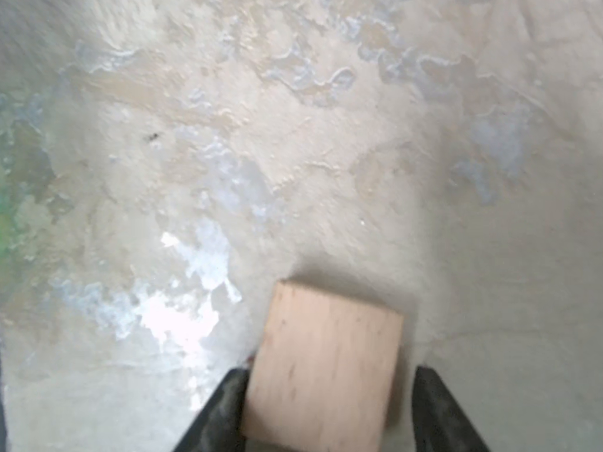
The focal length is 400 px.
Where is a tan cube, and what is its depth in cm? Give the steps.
Position in the image: (320, 384)
Edges: (256, 356), (389, 393)
Apparent size = sqrt((389 - 256)^2 + (393 - 356)^2) = 138 px
Real size ≈ 3.0 cm
Distance = focal length * real size / apparent size = 400 * 3.0 / 138 = 8.7 cm
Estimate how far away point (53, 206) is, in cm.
11.2
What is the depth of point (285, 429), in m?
0.085
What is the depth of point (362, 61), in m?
0.121
